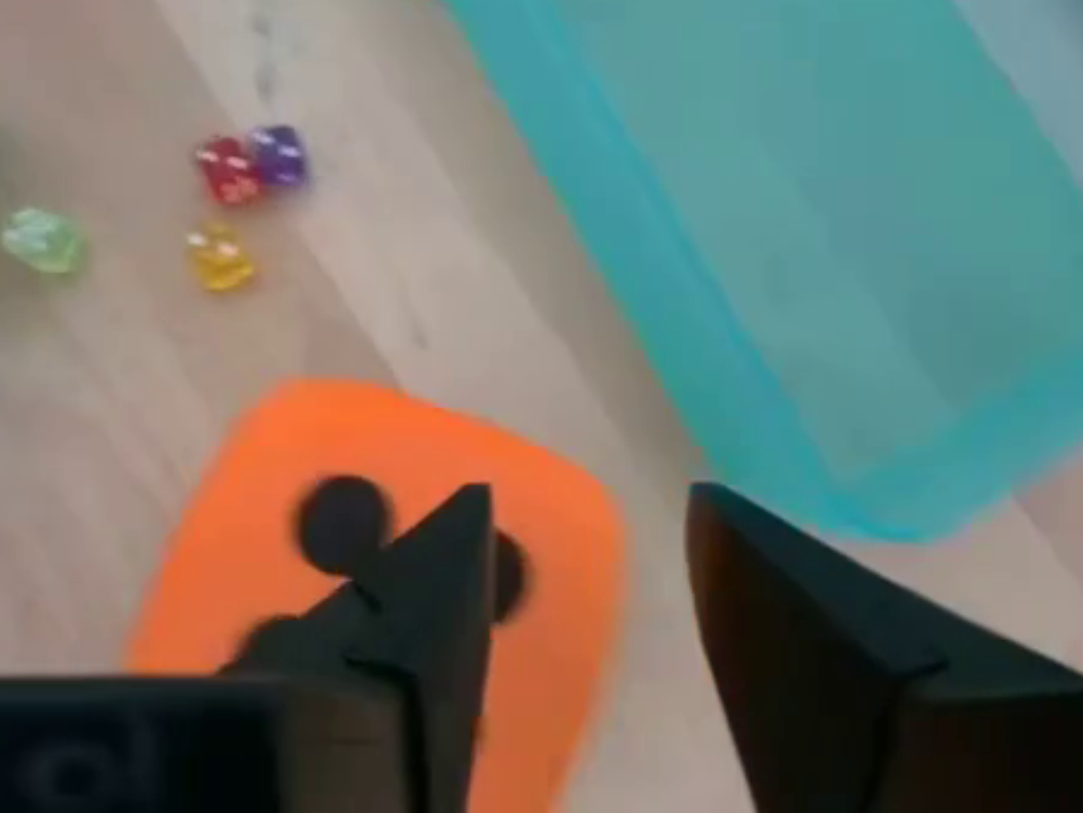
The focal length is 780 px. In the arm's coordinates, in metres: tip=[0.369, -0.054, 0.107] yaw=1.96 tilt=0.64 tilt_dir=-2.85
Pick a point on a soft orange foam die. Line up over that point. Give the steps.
Soft orange foam die: at (425, 457)
Spot straight below the gripper: (557, 535)
Offset right in the image ≈ -0.023 m
Offset up in the image ≈ 0.014 m
Image right, in the arm's axes = (cos(yaw), sin(yaw)) = (cos(1.96), sin(1.96)) = (-0.379, 0.925)
Image up, in the arm's axes = (-sin(yaw), cos(yaw)) = (-0.925, -0.379)
Move = offset right · image right + offset up · image up = -0.023 · (-0.379, 0.925) + 0.014 · (-0.925, -0.379) = (-0.004, -0.027) m
Target = tip + move = (0.369, -0.054) + (-0.004, -0.027) = (0.365, -0.081) m
Length of the move = √((-0.004)² + (-0.027)²) = 0.027 m
Lined up before the move (within 0.02 m)? 0.027 ≥ 0.02, so no
